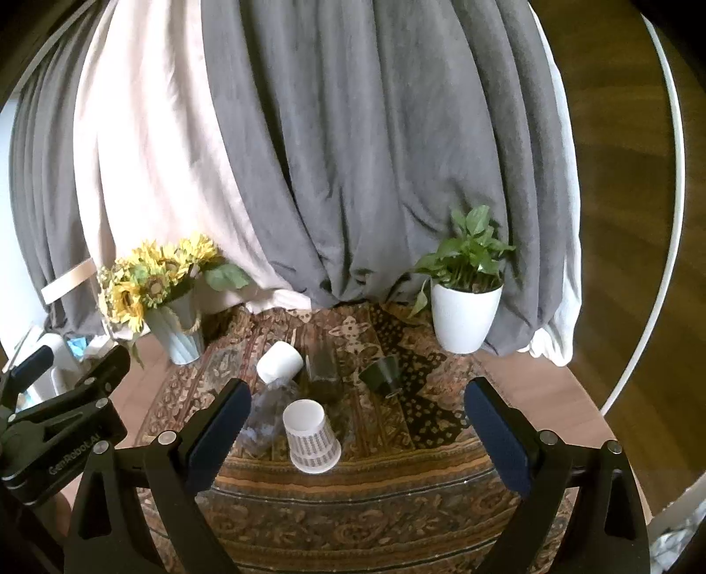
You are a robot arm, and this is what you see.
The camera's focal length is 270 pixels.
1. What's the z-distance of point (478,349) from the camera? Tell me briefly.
In camera coordinates, point (478,349) has a depth of 52.8 centimetres.
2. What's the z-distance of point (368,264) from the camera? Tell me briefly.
In camera coordinates, point (368,264) has a depth of 53.2 centimetres.
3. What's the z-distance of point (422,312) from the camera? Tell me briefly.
In camera coordinates, point (422,312) has a depth of 63.5 centimetres.
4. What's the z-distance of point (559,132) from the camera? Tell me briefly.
In camera coordinates, point (559,132) has a depth of 29.6 centimetres.
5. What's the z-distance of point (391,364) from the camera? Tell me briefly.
In camera coordinates, point (391,364) has a depth of 43.0 centimetres.
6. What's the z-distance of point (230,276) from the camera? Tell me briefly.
In camera coordinates, point (230,276) has a depth of 53.3 centimetres.
